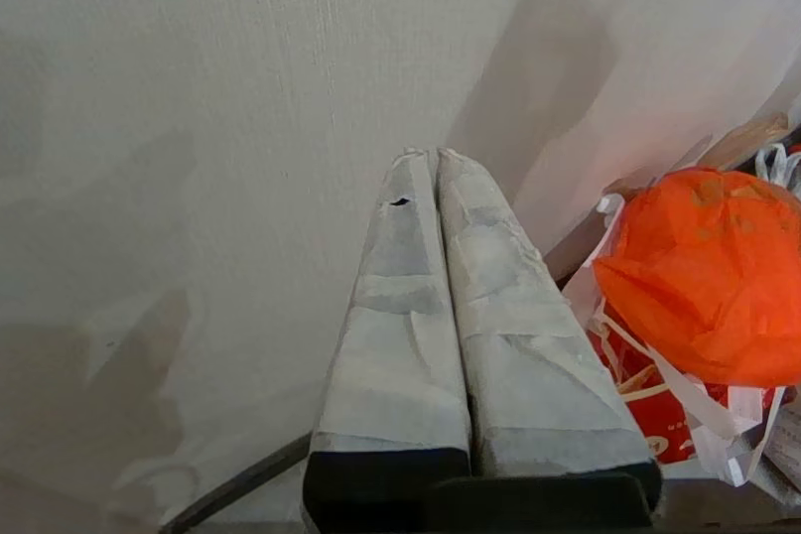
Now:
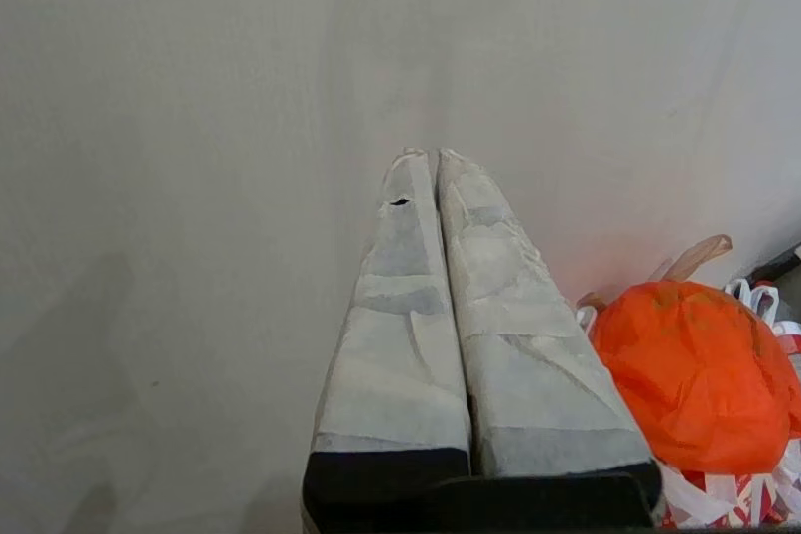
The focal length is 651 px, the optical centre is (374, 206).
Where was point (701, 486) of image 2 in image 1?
[724, 402]
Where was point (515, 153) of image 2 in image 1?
[560, 43]
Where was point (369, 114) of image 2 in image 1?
[370, 14]
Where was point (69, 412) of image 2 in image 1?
[10, 380]
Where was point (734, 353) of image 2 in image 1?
[782, 263]
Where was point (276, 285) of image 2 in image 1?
[251, 225]
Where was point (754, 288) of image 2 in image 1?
[791, 154]
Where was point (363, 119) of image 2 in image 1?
[361, 22]
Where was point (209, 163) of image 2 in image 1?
[140, 102]
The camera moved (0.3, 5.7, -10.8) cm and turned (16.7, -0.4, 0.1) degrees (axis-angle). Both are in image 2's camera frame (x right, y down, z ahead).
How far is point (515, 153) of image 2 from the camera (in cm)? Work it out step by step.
Same point in image 1: (560, 43)
Lens distortion: small
Corrected for the turn = (560, 43) rotated by (-16.7, 0.4, -0.1) degrees = (559, 236)
Parallax in y = 236 - 153 = 83 px
Pixels from centre = 236 - 206 = 30 px
Depth = (focal length * move down - pixels from centre * move ahead) / parallax = (651 * 5.7 - 30 * (-10.8)) / 83 = (3710.7 - (-324)) / 83 = 4034.7 / 83 = 48.6 cm
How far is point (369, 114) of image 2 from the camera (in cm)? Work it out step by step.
Same point in image 1: (370, 14)
Lens distortion: small
Corrected for the turn = (370, 14) rotated by (-16.7, 0.4, -0.1) degrees = (374, 209)
Parallax in y = 209 - 114 = 95 px
Pixels from centre = 209 - 206 = 3 px
Depth = (focal length * move down - pixels from centre * move ahead) / parallax = (651 * 5.7 - 3 * (-10.8)) / 95 = (3710.7 - (-32.4)) / 95 = 3743.1 / 95 = 39.4 cm
